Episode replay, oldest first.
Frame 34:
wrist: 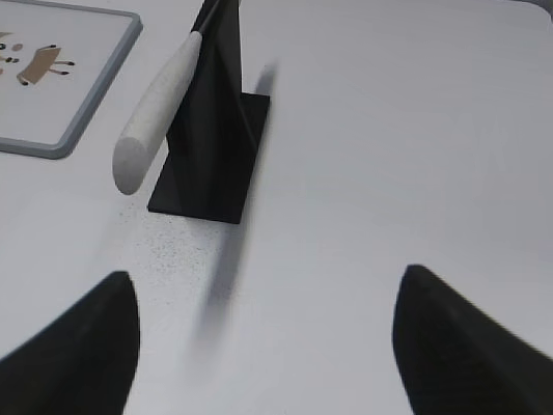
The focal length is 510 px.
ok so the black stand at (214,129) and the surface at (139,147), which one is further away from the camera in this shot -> the black stand at (214,129)
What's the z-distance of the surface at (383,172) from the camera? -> approximately 45.6 cm
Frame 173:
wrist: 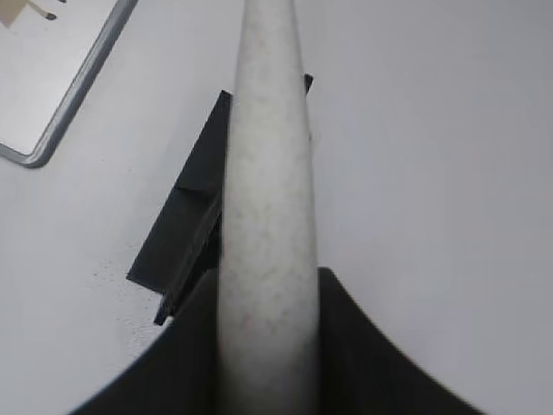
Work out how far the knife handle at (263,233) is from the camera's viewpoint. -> approximately 9.3 cm
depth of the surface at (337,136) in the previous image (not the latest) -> approximately 48.2 cm
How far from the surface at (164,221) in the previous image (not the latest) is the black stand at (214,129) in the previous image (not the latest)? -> approximately 8.6 cm
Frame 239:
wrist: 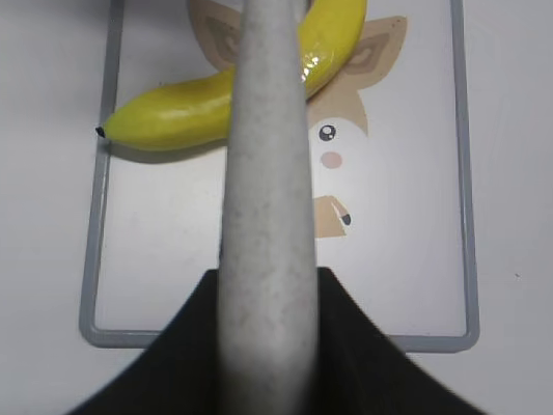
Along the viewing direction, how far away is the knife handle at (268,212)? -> approximately 9.3 cm
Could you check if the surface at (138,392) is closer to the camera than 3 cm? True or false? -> false
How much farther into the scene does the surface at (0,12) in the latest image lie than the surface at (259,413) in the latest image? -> approximately 21.6 cm
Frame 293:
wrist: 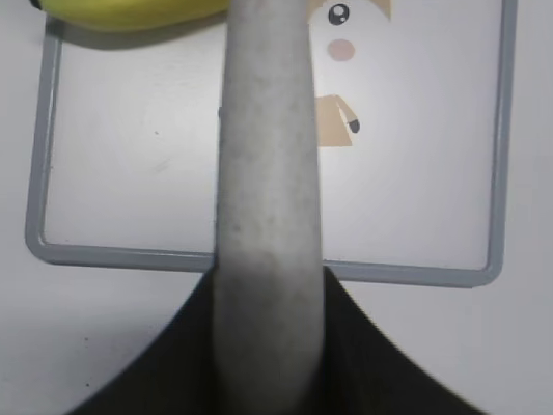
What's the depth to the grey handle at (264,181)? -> approximately 9.2 cm
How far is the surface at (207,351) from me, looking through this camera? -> approximately 8.9 cm
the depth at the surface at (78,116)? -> approximately 23.2 cm
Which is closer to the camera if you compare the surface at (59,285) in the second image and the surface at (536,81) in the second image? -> the surface at (59,285) in the second image
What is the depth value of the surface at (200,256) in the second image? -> approximately 28.0 cm
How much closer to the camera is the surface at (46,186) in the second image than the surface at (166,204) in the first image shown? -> 5.6 cm
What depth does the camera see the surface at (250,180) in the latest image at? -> approximately 9.3 cm
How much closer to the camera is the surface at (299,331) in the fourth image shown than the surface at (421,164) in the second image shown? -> 33.0 cm
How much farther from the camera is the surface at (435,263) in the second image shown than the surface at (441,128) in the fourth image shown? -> 17.2 cm
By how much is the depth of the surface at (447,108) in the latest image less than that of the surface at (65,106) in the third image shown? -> 4.9 cm
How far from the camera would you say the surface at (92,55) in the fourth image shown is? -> approximately 23.3 cm
